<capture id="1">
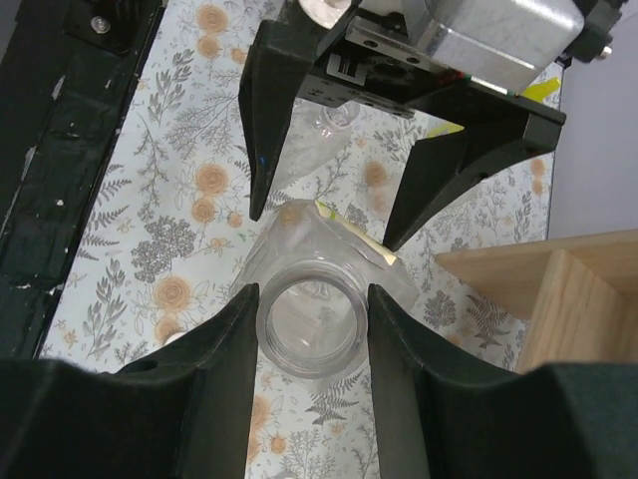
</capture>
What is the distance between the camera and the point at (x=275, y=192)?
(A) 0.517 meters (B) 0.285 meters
A
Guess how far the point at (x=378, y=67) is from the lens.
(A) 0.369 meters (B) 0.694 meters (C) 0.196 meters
C
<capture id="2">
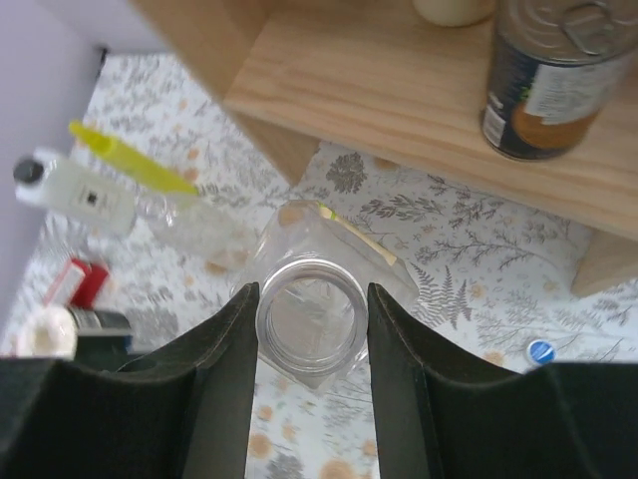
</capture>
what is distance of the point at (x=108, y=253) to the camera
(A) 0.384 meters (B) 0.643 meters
B
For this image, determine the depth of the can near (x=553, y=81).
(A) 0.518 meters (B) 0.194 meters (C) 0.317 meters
B
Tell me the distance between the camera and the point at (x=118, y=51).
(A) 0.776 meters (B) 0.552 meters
A
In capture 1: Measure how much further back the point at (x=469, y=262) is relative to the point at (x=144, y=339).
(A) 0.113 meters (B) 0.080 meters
A
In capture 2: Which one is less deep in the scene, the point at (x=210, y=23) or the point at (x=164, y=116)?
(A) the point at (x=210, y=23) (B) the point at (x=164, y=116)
A
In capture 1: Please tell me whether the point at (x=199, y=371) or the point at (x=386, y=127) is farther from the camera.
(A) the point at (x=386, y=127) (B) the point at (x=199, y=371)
A
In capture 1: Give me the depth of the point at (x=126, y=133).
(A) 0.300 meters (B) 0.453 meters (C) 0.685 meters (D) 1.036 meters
B
